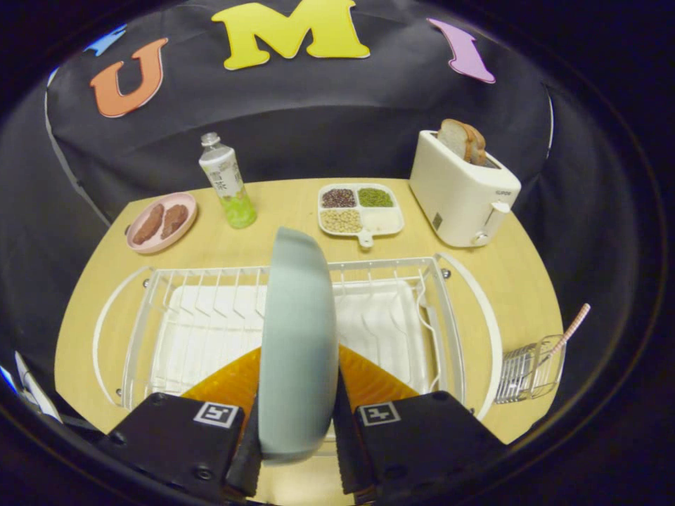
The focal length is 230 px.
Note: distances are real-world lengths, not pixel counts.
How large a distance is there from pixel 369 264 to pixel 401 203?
10.43 inches

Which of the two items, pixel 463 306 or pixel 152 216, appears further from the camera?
pixel 152 216

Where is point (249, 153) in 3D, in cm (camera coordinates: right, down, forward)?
(-21.5, -29.8, 49.8)

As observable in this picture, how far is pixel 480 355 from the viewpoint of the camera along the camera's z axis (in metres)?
0.25

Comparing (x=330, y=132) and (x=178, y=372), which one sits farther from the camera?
(x=330, y=132)

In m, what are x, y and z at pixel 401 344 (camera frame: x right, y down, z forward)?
(0.088, 0.133, 0.264)

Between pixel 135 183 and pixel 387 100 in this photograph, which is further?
pixel 135 183

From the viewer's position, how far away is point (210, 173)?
0.966ft

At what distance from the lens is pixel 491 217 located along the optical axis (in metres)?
0.30

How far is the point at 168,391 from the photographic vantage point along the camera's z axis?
0.18 meters

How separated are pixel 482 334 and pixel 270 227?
1.415ft

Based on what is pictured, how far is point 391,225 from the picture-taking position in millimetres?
411

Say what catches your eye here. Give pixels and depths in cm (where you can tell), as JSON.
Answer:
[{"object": "bottle", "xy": [225, 183], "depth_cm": 32.1}, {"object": "white dish rack", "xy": [450, 330], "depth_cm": 21.2}, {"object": "wooden table", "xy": [281, 211], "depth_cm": 45.1}, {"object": "small wire basket", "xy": [531, 372]}, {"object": "white toaster", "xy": [460, 193], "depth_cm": 29.5}, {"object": "pink dish", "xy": [162, 221], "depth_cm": 41.7}]

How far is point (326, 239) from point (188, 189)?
0.49 metres

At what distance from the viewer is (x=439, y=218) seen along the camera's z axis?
14.62 inches

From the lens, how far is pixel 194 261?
14.05 inches

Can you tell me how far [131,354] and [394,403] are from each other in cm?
30.1

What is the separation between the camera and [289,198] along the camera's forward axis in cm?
48.3
